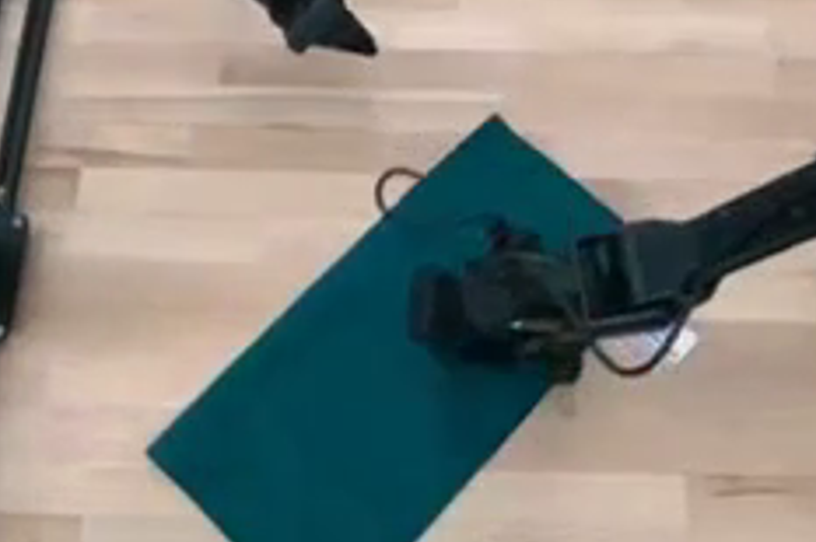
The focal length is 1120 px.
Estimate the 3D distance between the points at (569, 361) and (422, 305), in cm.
16.2
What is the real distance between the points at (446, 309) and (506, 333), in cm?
5.6
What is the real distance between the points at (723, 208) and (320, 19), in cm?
35.9
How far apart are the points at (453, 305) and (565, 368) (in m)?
0.135
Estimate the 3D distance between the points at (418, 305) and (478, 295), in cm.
8.2
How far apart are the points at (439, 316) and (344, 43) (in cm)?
26.6
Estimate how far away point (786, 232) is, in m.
0.741
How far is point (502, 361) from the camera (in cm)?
98.1
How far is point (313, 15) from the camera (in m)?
0.922
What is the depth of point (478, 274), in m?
0.856
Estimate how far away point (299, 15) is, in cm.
92.4
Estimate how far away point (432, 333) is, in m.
0.906
